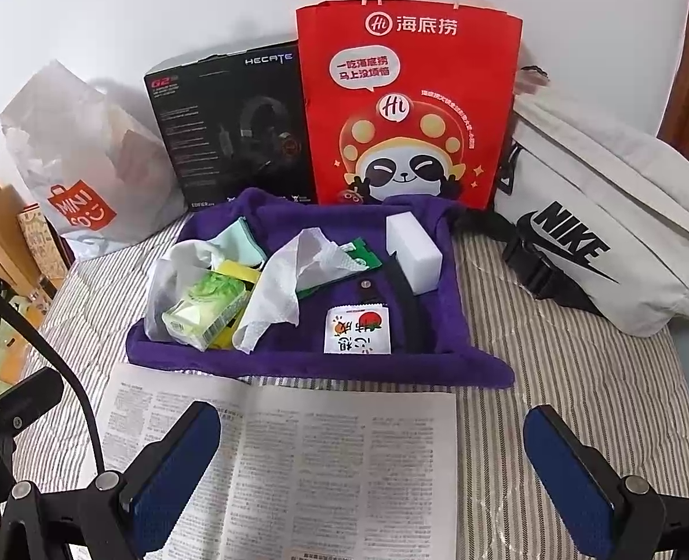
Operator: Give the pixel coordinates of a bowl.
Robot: I can't see the bowl here.
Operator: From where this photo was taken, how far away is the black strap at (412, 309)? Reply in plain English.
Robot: The depth is 35 cm.
